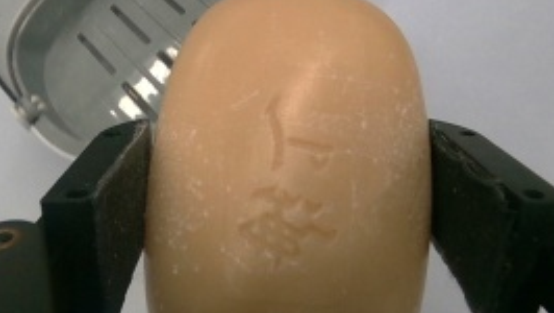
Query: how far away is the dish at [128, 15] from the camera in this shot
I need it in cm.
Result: The dish at [128, 15] sits about 16.7 cm away.
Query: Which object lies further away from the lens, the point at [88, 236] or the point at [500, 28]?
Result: The point at [500, 28] lies farther out.
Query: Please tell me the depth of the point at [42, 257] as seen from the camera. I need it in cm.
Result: Maybe 6.6 cm.
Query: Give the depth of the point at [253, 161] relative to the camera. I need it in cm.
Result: Estimated at 8.1 cm.
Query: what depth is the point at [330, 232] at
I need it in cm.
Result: It's 8.0 cm away.
